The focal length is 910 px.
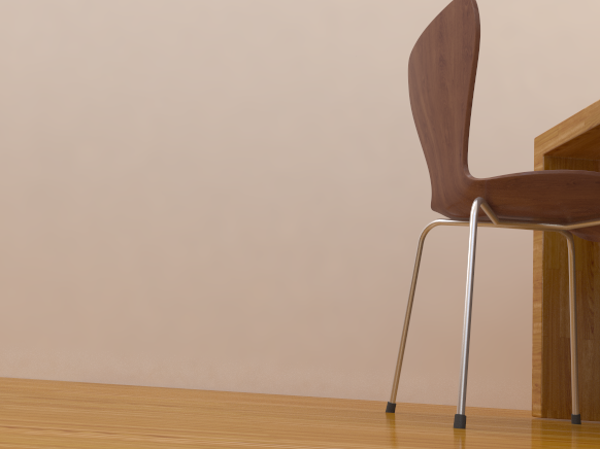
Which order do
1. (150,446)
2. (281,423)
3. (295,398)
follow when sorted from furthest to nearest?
(295,398)
(281,423)
(150,446)

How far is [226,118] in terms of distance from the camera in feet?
8.30

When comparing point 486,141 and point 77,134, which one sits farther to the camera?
point 486,141

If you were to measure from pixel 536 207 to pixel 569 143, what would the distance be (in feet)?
1.43

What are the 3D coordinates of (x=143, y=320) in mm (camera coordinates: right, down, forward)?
(-417, 258, 2416)

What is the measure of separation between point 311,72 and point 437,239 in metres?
0.58

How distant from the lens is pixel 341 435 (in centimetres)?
104

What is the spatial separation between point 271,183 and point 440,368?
2.22 ft

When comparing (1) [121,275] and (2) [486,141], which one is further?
(2) [486,141]

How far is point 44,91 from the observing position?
2466 mm

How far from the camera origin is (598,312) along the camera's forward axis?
1991 millimetres

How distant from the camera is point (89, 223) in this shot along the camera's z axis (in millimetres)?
2430

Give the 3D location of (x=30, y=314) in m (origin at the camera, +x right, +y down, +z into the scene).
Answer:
(-0.71, 0.24, 2.37)

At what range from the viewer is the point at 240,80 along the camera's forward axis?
8.38 ft

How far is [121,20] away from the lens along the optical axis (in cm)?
253

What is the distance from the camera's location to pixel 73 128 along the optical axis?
8.08 ft

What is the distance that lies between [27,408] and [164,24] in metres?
1.63

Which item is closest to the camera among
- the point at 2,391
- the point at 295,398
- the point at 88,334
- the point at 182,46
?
the point at 2,391

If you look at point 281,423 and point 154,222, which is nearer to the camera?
point 281,423

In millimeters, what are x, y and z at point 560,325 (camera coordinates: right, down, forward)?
(541, 212, 1973)

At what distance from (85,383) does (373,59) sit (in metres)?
1.20

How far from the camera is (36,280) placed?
2.39m

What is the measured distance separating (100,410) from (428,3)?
1834 millimetres
